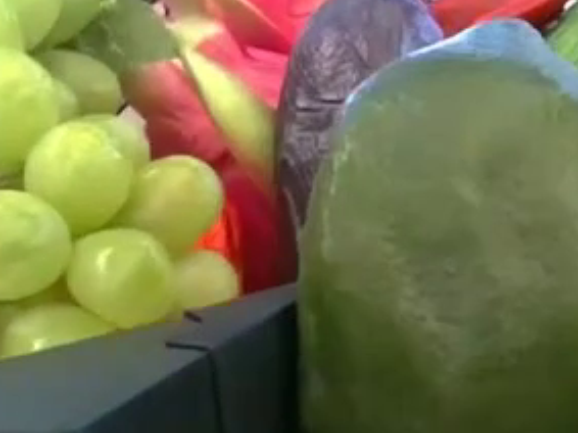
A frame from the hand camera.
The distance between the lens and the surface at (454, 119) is 0.078 m.
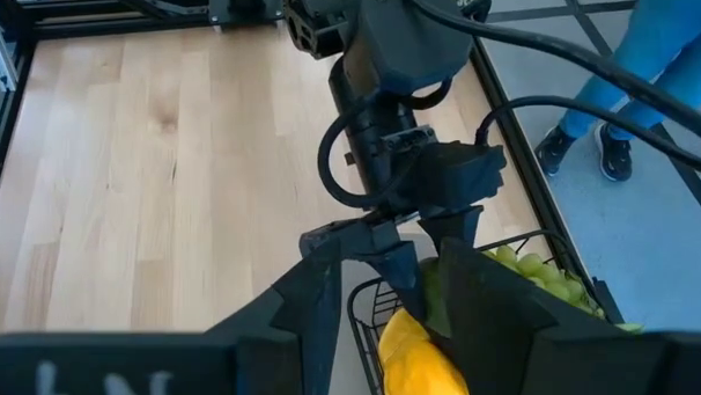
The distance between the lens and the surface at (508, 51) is 1.815 m.
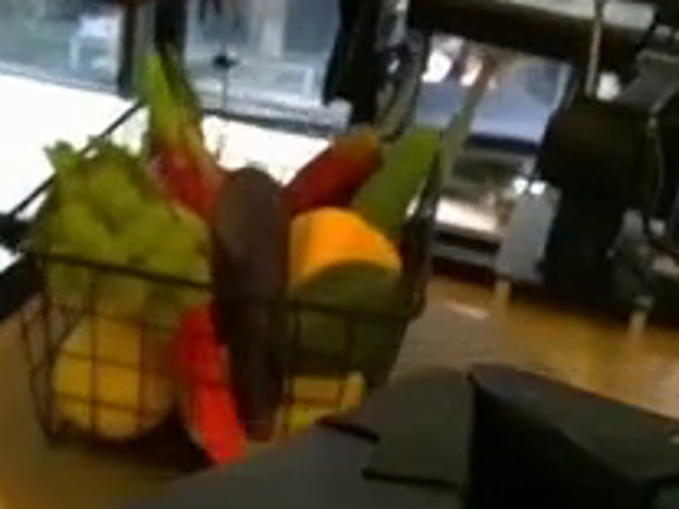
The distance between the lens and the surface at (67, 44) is 3.772 m.
